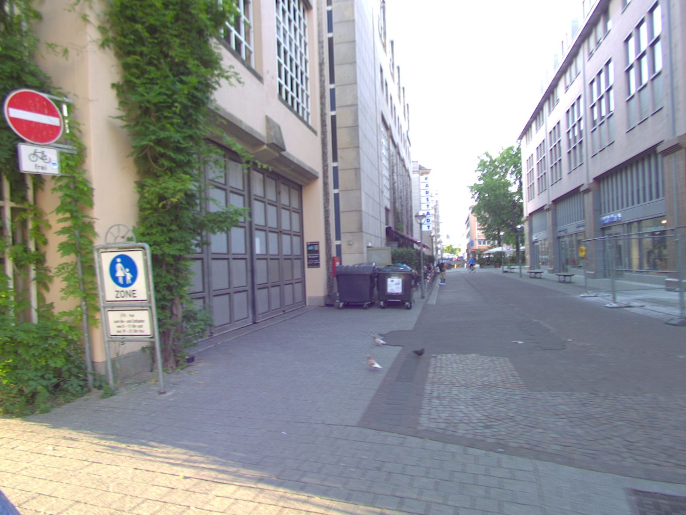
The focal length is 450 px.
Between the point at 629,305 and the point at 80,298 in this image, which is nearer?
the point at 80,298

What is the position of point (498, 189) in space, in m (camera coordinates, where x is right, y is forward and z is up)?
(20.96, 61.30, 8.93)

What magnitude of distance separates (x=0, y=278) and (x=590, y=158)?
28.8 meters

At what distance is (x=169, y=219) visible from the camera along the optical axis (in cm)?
641

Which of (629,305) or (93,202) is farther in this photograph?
(629,305)

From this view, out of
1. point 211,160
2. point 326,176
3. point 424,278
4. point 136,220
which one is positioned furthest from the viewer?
point 424,278

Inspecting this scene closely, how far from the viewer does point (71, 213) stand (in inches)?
214

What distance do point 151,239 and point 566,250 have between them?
34245 millimetres

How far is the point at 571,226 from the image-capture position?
106 ft

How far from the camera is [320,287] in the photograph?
1582cm

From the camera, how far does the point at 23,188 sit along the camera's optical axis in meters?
5.66

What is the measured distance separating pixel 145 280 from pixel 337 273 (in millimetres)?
9924

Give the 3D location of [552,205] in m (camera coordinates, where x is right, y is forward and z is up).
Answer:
(16.78, 36.41, 4.08)

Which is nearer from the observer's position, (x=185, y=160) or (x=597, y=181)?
(x=185, y=160)

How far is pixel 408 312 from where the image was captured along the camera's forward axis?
1426cm

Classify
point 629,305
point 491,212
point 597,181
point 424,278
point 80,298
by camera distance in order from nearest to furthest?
1. point 80,298
2. point 629,305
3. point 424,278
4. point 597,181
5. point 491,212

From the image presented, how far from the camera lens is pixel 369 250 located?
59.2 ft

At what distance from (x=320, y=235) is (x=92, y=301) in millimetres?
10706

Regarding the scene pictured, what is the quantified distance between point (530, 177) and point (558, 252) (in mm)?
10755

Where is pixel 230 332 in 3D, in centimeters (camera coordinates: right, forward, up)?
(-256, 1024, -166)

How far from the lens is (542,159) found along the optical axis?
3908 cm

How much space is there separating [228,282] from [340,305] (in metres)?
5.14

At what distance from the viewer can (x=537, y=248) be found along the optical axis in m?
44.5
